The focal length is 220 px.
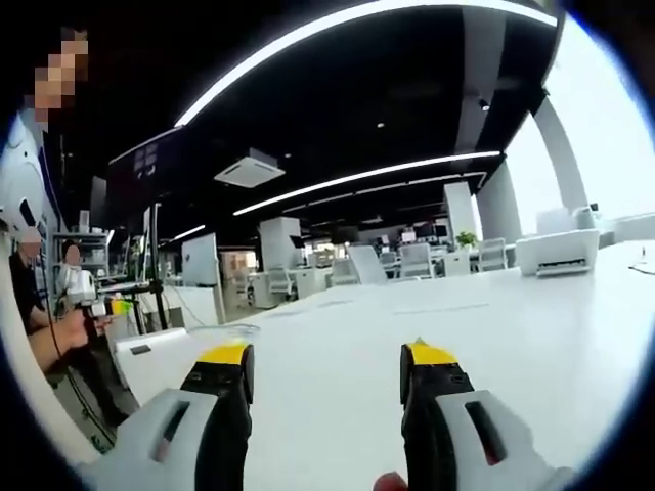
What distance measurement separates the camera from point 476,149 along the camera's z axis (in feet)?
10.72

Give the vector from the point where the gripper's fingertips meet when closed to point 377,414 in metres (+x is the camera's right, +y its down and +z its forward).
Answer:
(0.041, 0.116, 0.042)

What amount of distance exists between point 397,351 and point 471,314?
23.7 centimetres

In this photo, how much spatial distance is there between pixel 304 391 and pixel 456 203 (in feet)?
19.18

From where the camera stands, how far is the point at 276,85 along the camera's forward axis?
182.5 centimetres

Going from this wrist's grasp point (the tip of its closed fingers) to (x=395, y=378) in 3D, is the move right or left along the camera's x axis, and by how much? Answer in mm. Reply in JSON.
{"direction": "right", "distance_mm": 80}

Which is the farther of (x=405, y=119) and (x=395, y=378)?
(x=405, y=119)

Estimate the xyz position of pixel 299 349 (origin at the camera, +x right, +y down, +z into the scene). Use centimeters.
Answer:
(-5.3, 19.5, 38.5)

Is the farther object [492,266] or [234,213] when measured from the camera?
[234,213]

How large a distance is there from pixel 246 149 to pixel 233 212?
2.25 meters

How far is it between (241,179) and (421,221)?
14.493 ft

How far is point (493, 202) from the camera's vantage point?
4.04 metres

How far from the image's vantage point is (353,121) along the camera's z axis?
268.4cm

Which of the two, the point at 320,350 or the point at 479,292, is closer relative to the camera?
the point at 320,350

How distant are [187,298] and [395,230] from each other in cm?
489.7

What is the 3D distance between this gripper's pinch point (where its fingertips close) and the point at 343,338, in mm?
331

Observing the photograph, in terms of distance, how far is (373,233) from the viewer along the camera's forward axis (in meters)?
5.51

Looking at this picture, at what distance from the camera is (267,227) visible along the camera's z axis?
16.789 ft

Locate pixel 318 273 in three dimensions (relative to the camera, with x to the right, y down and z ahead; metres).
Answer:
(-0.140, 0.451, 3.909)

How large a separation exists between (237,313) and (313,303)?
3680mm

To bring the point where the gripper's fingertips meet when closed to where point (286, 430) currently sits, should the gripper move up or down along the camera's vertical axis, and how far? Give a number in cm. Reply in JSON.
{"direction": "down", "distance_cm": 12.5}

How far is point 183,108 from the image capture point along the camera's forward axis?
1718 mm

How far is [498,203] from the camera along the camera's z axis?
383.8 cm

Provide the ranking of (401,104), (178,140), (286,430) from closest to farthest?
(286,430) → (178,140) → (401,104)

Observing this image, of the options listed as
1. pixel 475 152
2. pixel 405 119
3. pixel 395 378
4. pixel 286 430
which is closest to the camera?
pixel 286 430

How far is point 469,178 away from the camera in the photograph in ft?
14.89

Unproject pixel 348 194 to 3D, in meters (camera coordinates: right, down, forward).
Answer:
(0.507, -1.247, 4.863)
